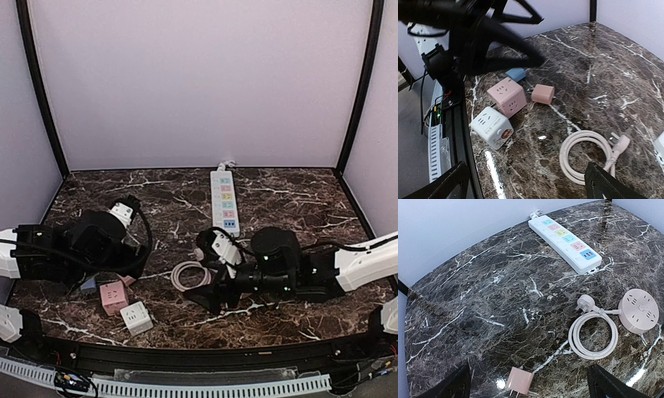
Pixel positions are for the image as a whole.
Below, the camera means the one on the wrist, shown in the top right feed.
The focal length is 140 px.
Tell me how far into the scene the pink cube @ (x=507, y=96) sits, measured from the camera.
It's 11.1 inches away.
Could you estimate how far the spot at (x=514, y=28) is from the camera?
Around 22.3 inches.
Work out how far the coil @ (x=587, y=155) is from the camera's viewpoint.
That's 9.2 inches.
Estimate the camera's range to the spot at (x=412, y=88).
That's 19.9 inches.
Which is nearer in depth, the spot at (x=592, y=149) or the spot at (x=416, y=131)?
The spot at (x=592, y=149).
Which has the larger depth value, the spot at (x=430, y=181) or the spot at (x=413, y=50)?
The spot at (x=413, y=50) lies farther out.
Estimate how far the spot at (x=615, y=174) lies from the coil @ (x=587, y=155) in the physical scene.
I get 2.7 inches.
Tell me how far it is between the spot at (x=412, y=88) and the pink cube @ (x=507, y=96).
Around 21.0 inches.
